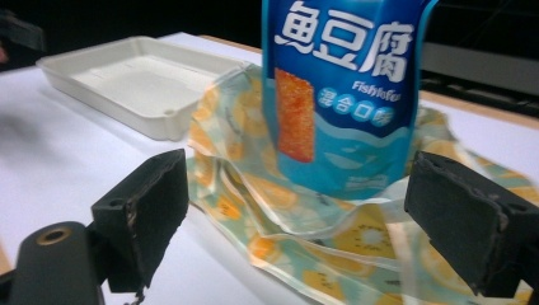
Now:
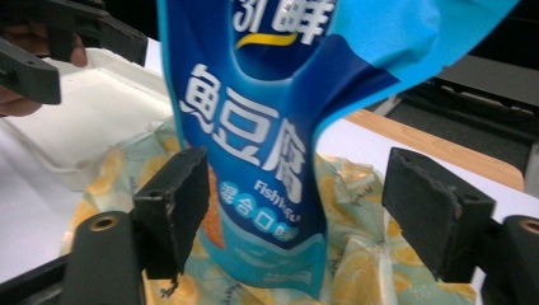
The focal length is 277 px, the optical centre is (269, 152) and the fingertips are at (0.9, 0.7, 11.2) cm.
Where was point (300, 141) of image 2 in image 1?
[406, 26]
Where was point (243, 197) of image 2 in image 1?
[342, 98]
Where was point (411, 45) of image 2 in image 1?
out of view
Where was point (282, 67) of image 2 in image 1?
out of view
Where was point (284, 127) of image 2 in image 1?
[380, 32]
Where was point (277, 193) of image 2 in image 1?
[375, 86]
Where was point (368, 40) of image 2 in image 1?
out of view
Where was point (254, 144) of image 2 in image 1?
[352, 52]
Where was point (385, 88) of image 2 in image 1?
out of view
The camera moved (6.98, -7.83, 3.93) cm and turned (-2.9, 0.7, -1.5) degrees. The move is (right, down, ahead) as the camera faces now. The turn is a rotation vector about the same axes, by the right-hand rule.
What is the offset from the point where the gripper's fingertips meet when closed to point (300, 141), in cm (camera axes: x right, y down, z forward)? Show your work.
Match in image 1: (406, 26)
Lens distortion: small
Corrected for the turn = (406, 26) rotated by (2.9, -0.7, 1.5) degrees = (409, 13)
Disparity in y = 13 - 141 = -128 px
Pixels from centre = 13 - 152 = -139 px
Depth = (focal length * move down - pixels from centre * move ahead) / disparity = (277 * (-7.83) - (-139) * 3.93) / (-128) = (-2168.91 - (-546.27)) / (-128) = -1622.64 / (-128) = 12.7 cm
Right of the camera = (x - centre x) * depth / focal length = (300 - 269) * 12.7 / 277 = 1.4 cm
Down from the camera = (y - centre y) * depth / focal length = (141 - 152) * 12.7 / 277 = -0.5 cm
From the fingertips = (right, down, depth) - fingertips = (1.4, -0.5, 12.7) - (0.9, 0.7, 11.2) = (0.5, -1.2, 1.5) cm
Is that point where the fingertips would close? no
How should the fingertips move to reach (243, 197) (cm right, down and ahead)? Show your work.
Match in image 1: (342, 98)
Lens distortion: small
Corrected for the turn = (342, 98) rotated by (2.9, -0.7, 1.5) degrees = (341, 85)
Disparity in y = 85 - 197 = -112 px
Pixels from centre = 85 - 152 = -67 px
Depth = (focal length * move down - pixels from centre * move ahead) / disparity = (277 * (-7.83) - (-67) * 3.93) / (-112) = (-2168.91 - (-263.31)) / (-112) = -1905.6 / (-112) = 17.0 cm
Right of the camera = (x - centre x) * depth / focal length = (243 - 269) * 17.0 / 277 = -1.6 cm
Down from the camera = (y - centre y) * depth / focal length = (197 - 152) * 17.0 / 277 = 2.8 cm
From the fingertips = (right, down, depth) - fingertips = (-1.6, 2.8, 17.0) - (0.9, 0.7, 11.2) = (-2.5, 2.1, 5.8) cm
Is that point where the fingertips would close? no
